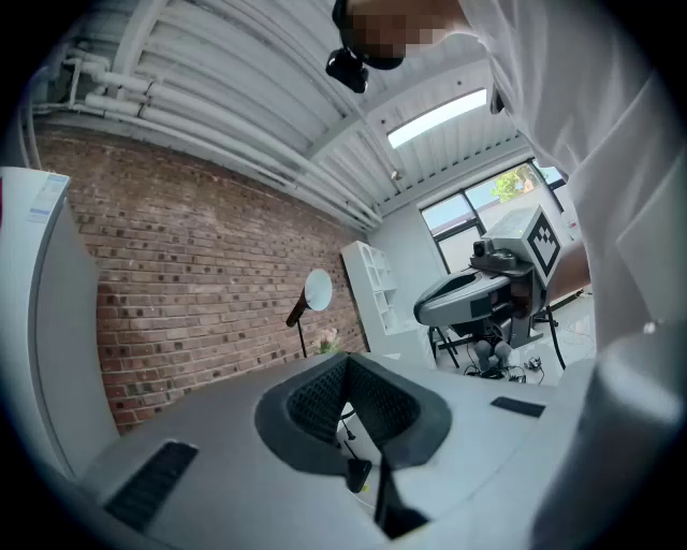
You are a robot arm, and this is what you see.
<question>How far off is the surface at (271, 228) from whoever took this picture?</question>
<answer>The camera is 1.40 m from the surface at (271, 228).</answer>
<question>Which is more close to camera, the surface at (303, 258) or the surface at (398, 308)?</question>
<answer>Closer: the surface at (303, 258)</answer>
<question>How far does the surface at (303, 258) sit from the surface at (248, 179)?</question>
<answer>Just about 0.99 m.</answer>
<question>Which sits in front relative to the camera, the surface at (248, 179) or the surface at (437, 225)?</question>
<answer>The surface at (248, 179), I think.</answer>
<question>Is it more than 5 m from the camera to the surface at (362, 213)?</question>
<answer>nope</answer>
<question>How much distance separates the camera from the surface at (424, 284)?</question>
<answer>Its depth is about 2.64 m.</answer>
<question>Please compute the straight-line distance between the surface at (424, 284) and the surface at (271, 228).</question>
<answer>Best guess: 2.46 m.</answer>
